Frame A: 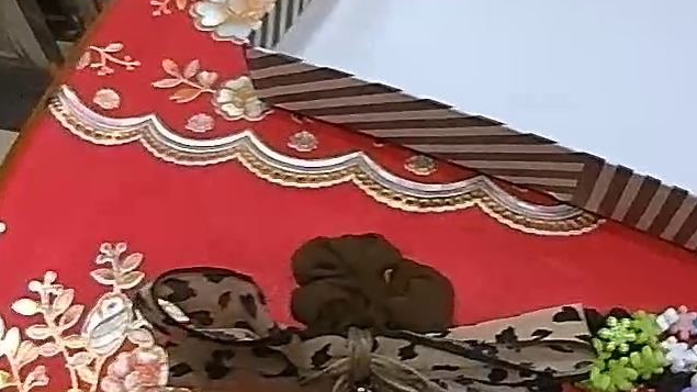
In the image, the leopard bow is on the right.
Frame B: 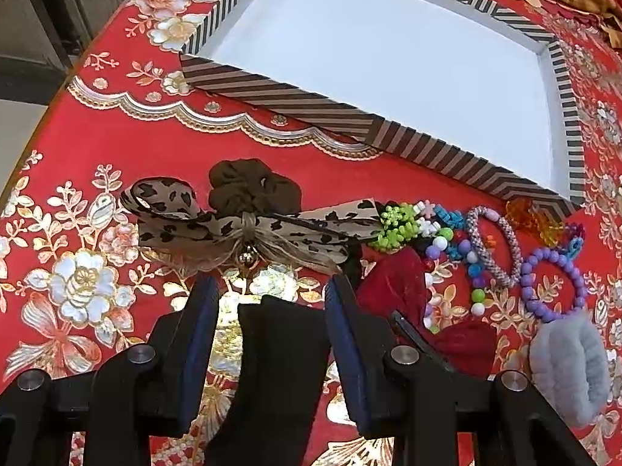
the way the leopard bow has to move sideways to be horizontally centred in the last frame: right.
